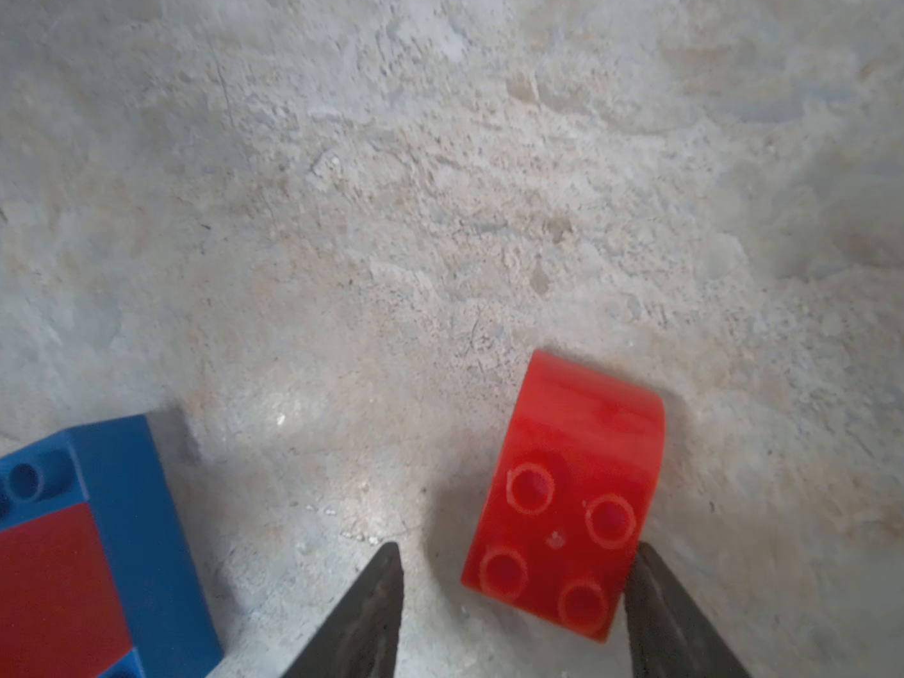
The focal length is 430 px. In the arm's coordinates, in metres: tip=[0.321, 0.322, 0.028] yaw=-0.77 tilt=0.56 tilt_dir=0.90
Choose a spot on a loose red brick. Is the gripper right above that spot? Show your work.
Loose red brick: at (567, 495)
Where the gripper would land: (517, 561)
Error right in the image ~ 0.009 m
Error up in the image ~ 0.016 m
Image right, in the arm's axes = (cos(yaw), sin(yaw)) = (cos(-0.77), sin(-0.77)) = (0.718, -0.696)
Image up, in the arm's axes = (-sin(yaw), cos(yaw)) = (0.696, 0.718)
Move = error right * image right + error up * image up = 0.009 * (0.718, -0.696) + 0.016 * (0.696, 0.718) = (0.018, 0.005) m
Target = tip + move = (0.321, 0.322) + (0.018, 0.005) = (0.339, 0.327) m
Length of the move = sqrt(0.018**2 + 0.005**2) = 0.019 m
Lined up (within 0.02 m)? 0.019 < 0.02, so yes
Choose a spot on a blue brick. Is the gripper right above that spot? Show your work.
Blue brick: at (117, 495)
Where the gripper would land: (517, 561)
Error right in the image ~ -0.095 m
Error up in the image ~ 0.011 m
Image right, in the arm's axes = (cos(yaw), sin(yaw)) = (cos(-0.77), sin(-0.77)) = (0.718, -0.696)
Image up, in the arm's axes = (-sin(yaw), cos(yaw)) = (0.696, 0.718)
Move = error right * image right + error up * image up = -0.095 * (0.718, -0.696) + 0.011 * (0.696, 0.718) = (-0.061, 0.074) m
Target = tip + move = (0.321, 0.322) + (-0.061, 0.074) = (0.260, 0.396) m
Length of the move = sqrt((-0.061)**2 + 0.074**2) = 0.096 m
Lined up (within 0.02 m)? 0.096 >= 0.02, so no
